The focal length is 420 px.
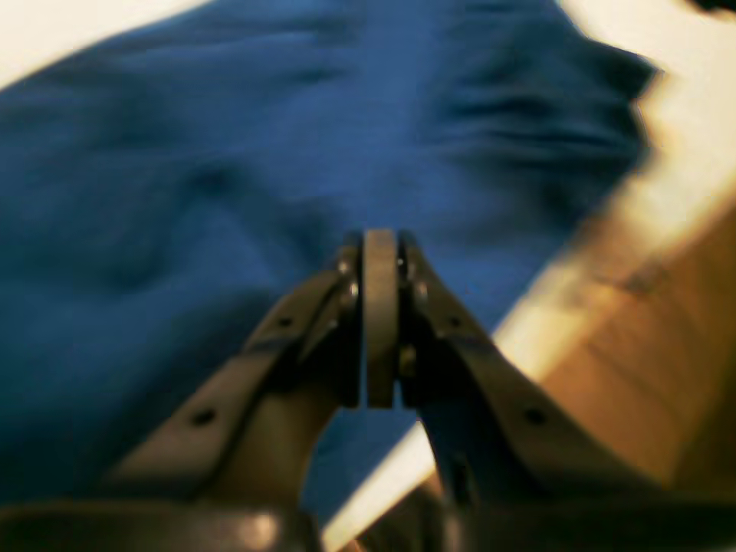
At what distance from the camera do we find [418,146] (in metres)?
0.20

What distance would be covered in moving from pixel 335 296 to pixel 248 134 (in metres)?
0.11

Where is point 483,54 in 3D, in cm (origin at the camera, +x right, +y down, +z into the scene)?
(6.0, -11.5, 21.6)

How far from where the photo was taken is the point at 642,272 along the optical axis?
0.25 meters

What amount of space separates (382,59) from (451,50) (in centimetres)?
4.0

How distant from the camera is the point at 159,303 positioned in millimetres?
158

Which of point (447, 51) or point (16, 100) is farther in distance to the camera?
point (447, 51)

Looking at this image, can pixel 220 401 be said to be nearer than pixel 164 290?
Yes

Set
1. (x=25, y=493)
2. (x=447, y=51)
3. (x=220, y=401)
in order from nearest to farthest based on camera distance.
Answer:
(x=220, y=401), (x=25, y=493), (x=447, y=51)

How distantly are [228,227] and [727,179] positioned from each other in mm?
328

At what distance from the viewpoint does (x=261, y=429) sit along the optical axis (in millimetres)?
66

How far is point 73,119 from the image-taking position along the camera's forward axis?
155mm

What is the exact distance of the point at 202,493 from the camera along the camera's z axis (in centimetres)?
5.2

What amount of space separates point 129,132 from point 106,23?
4.8 centimetres

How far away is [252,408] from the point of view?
6.4cm

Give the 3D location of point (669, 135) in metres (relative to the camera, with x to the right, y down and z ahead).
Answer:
(0.197, -0.092, 0.268)

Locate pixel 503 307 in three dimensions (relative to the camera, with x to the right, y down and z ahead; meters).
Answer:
(0.070, 0.017, 0.216)

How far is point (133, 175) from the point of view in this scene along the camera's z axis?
15.9 cm

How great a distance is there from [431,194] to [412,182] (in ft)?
0.04

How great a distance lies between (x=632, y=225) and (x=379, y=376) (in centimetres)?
22.7

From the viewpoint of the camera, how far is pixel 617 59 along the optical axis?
238 mm

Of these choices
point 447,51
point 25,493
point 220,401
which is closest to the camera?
point 220,401
